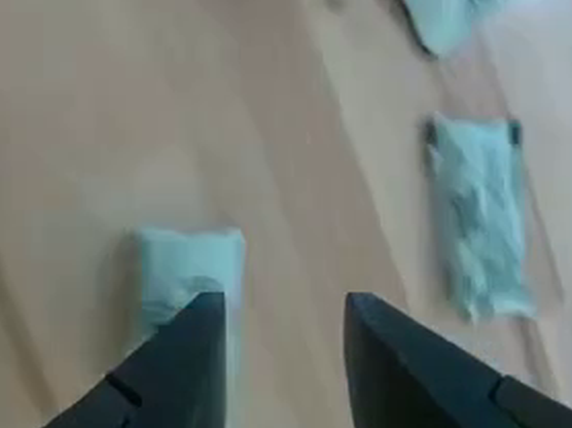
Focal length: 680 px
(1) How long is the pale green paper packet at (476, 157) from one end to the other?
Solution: 5.5cm
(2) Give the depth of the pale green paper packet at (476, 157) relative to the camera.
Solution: 18.7cm
